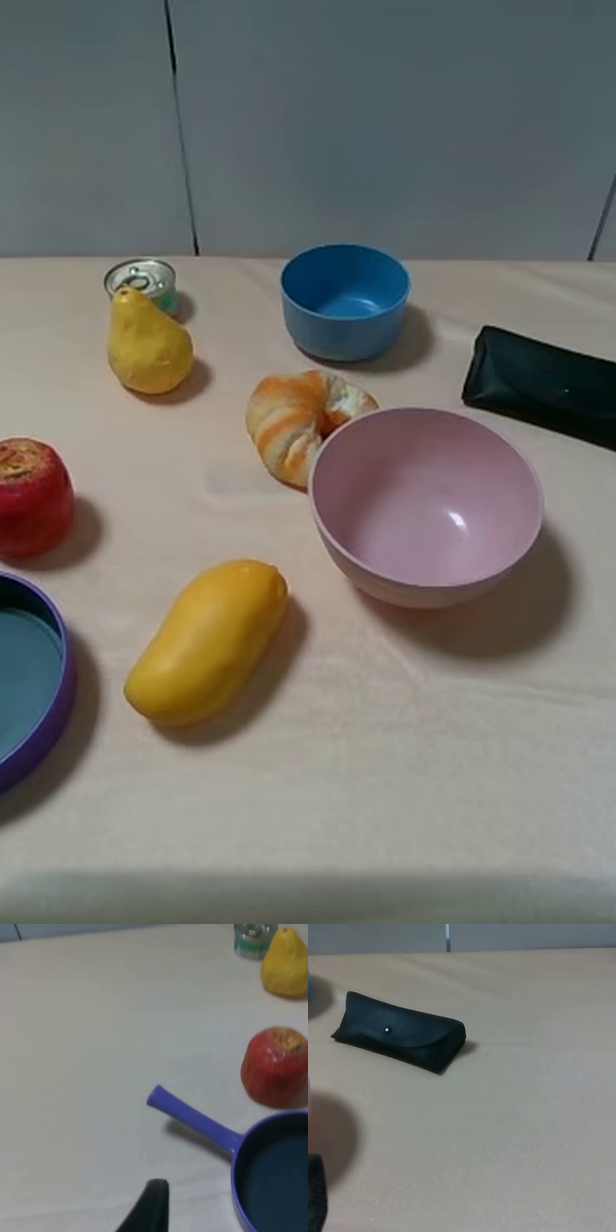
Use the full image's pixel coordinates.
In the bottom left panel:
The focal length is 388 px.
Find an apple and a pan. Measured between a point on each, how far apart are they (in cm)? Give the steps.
Apple: pixel (277, 1067), depth: about 38.3 cm
Pan: pixel (306, 1181), depth: about 37.1 cm
Difference across the image: about 11.1 cm
Depth difference = 38.3 - 37.1 = 1.2 cm
Distance = sqrt(difference across the image^2 + depth difference^2) = sqrt(11.1^2 + 1.2^2) = 11.2 cm
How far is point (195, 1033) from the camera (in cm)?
49.4
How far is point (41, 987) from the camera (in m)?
0.552
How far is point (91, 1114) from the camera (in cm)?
42.7
